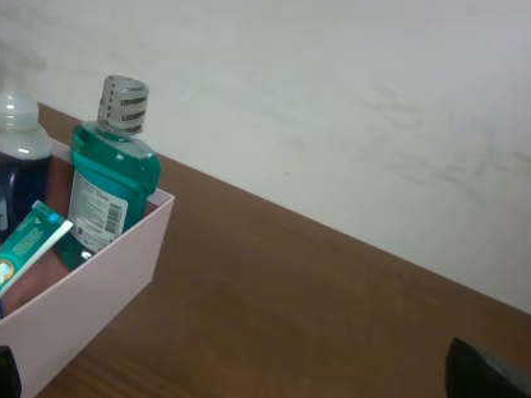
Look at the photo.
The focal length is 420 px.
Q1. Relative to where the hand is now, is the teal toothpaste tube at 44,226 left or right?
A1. left

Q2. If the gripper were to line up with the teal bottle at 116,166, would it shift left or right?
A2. left

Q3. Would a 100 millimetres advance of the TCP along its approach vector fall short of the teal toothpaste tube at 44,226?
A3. yes

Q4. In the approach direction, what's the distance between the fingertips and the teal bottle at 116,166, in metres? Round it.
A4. about 0.21 metres

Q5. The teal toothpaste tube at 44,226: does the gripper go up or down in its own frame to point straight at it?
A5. down

